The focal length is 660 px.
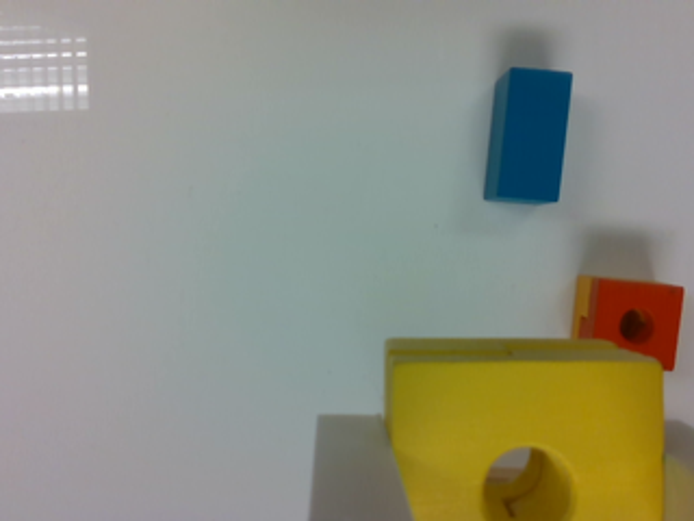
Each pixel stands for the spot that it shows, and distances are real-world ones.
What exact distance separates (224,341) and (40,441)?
0.357 ft

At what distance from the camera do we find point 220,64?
13.31 inches

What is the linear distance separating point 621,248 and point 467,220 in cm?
8.0

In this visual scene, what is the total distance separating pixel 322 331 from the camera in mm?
346

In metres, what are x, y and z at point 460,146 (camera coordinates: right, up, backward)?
(0.057, 0.058, -0.340)

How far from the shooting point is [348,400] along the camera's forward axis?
0.348m

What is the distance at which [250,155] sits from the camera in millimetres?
341

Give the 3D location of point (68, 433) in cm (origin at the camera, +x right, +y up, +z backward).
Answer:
(-14.5, -9.0, -34.8)

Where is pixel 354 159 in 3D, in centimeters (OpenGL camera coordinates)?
(0.3, 5.1, -34.1)

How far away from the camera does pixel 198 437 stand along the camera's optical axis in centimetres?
34.8

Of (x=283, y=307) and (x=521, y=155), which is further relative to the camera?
(x=283, y=307)

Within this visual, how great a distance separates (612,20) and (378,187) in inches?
5.63

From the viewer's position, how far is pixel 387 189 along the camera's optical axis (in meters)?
0.342

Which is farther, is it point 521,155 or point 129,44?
point 129,44

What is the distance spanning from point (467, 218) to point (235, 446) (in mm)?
169

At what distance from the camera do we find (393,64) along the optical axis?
33.8 centimetres

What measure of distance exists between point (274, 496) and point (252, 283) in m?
0.112

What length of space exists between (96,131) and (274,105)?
0.091 metres

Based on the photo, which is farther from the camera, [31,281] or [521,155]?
[31,281]

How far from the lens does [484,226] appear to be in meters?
0.343

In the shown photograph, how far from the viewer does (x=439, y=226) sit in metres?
0.343
